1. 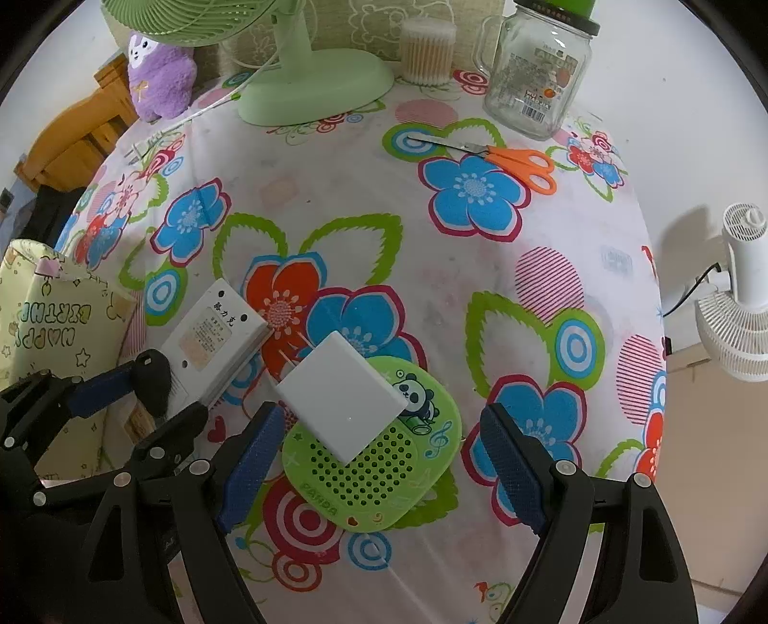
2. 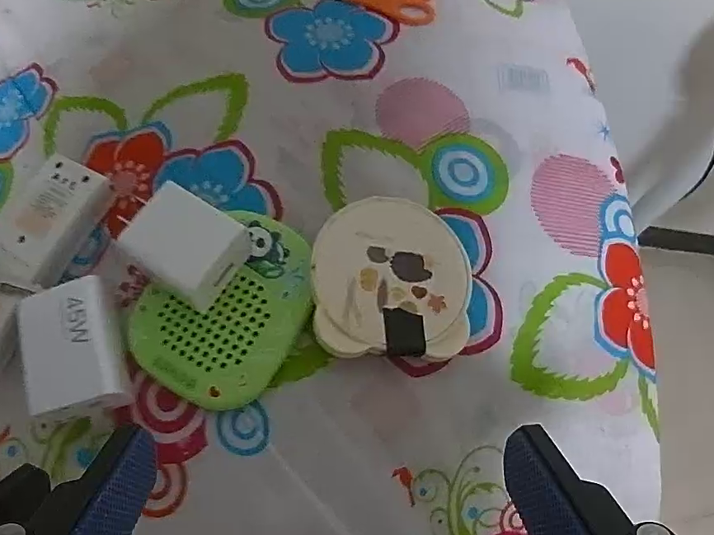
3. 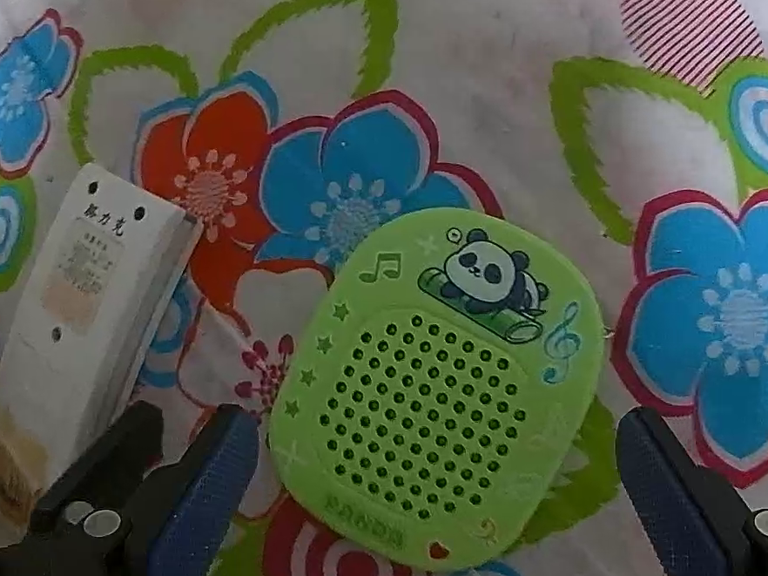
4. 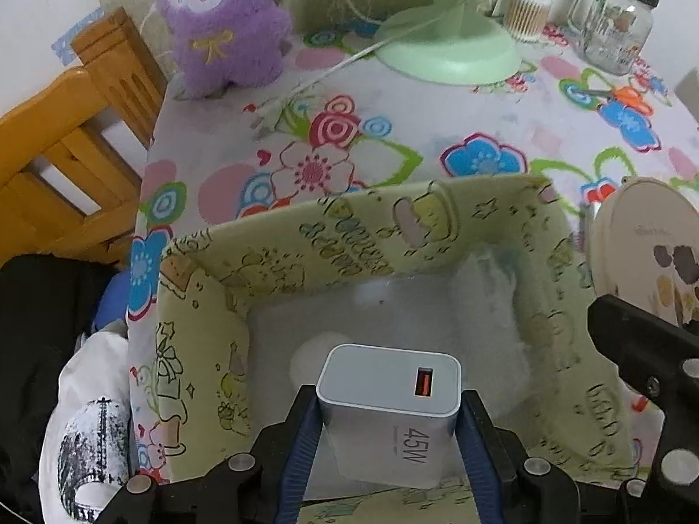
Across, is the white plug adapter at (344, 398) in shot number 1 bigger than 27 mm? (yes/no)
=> yes
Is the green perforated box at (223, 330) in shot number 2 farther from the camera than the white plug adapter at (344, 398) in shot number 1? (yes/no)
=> yes
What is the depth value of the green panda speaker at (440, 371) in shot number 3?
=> 132 mm
